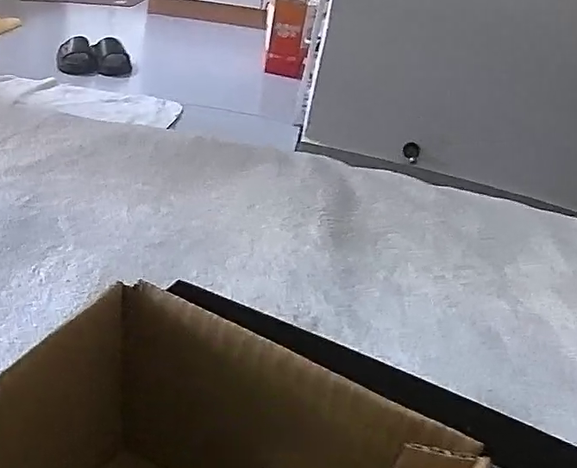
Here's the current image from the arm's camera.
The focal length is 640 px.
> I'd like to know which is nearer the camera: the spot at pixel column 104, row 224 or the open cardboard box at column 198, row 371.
the open cardboard box at column 198, row 371
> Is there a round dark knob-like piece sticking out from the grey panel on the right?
Yes, near its lower edge.
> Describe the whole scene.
An open brown cardboard box sits in the foreground beside a dark edge, with a pale, fabric-like surface stretching out behind it. Further back are a large grey panel on the right and a smooth floor with a pair of dark slides, a white cloth and a red-orange package.
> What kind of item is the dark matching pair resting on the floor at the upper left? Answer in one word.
Slippers
